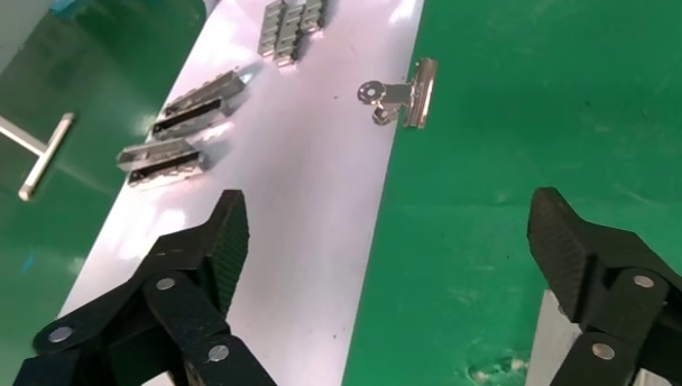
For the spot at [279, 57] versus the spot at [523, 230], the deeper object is the spot at [279, 57].
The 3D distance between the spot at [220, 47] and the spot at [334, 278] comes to 0.485 m.
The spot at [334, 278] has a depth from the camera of 0.465 m.
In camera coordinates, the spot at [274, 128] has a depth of 0.627 m.
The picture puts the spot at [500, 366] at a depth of 0.276 m.
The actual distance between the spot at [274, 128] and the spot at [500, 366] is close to 0.432 m.
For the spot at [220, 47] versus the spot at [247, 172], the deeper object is the spot at [220, 47].
